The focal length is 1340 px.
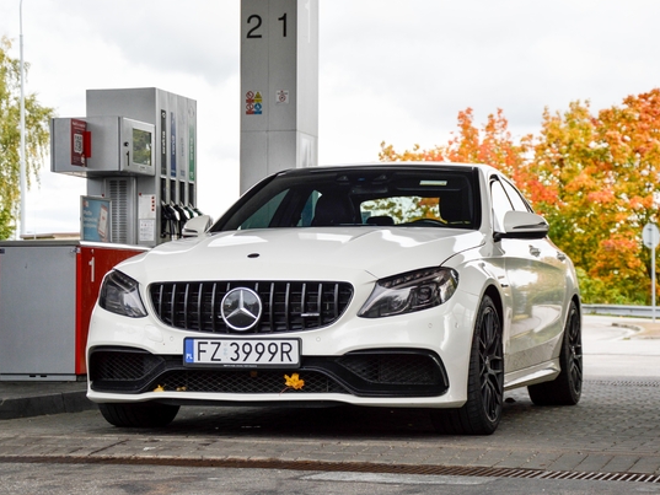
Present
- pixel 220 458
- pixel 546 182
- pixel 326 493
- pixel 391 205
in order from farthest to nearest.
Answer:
1. pixel 546 182
2. pixel 391 205
3. pixel 220 458
4. pixel 326 493

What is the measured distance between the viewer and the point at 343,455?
20.4 ft

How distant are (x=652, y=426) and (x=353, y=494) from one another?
11.4 ft

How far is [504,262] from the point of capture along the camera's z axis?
25.4 feet

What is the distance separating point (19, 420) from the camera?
8419 mm

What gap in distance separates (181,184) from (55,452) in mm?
6534

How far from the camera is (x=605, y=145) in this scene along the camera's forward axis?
42.2m

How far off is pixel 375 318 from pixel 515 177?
40487 millimetres

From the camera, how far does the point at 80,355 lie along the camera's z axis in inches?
389

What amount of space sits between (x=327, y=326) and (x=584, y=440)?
1.62m

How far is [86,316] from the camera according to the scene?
9884 mm

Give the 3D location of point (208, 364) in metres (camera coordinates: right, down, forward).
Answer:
(-0.61, 0.59, 6.73)

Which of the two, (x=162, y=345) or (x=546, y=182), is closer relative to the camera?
(x=162, y=345)

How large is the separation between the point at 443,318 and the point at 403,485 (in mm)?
1516

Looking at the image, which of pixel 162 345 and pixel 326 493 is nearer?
pixel 326 493

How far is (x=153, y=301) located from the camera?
694 cm

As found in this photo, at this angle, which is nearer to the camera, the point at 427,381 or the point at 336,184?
the point at 427,381

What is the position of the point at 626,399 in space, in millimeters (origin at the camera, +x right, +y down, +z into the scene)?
(2272, 1169, 10276)

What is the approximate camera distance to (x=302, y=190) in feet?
27.7

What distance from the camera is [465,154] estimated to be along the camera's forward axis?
1908 inches

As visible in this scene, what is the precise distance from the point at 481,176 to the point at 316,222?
42.4 inches

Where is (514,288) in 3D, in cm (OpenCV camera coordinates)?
(109, 24, 792)

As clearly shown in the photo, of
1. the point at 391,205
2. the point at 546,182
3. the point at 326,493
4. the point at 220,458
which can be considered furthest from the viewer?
the point at 546,182
